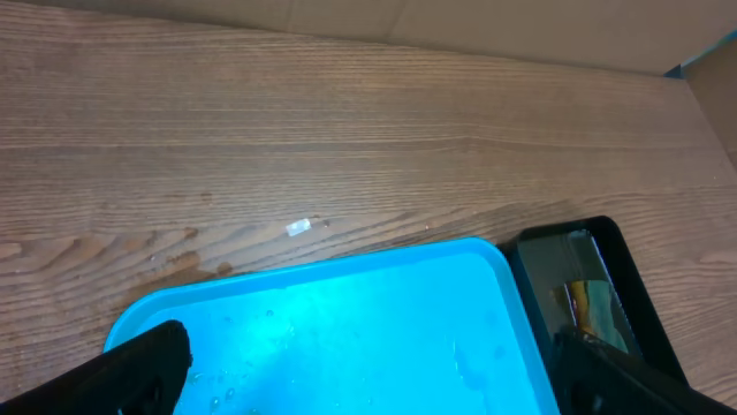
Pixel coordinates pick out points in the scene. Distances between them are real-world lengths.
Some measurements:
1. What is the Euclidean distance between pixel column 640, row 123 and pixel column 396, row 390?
68.4 centimetres
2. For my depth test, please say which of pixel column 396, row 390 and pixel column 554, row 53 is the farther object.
pixel column 554, row 53
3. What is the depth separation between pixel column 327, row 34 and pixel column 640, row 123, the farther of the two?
20.6 centimetres
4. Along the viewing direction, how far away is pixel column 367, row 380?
35.9 centimetres
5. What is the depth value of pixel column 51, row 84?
35.6 centimetres
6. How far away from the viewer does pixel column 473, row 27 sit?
54.4 centimetres
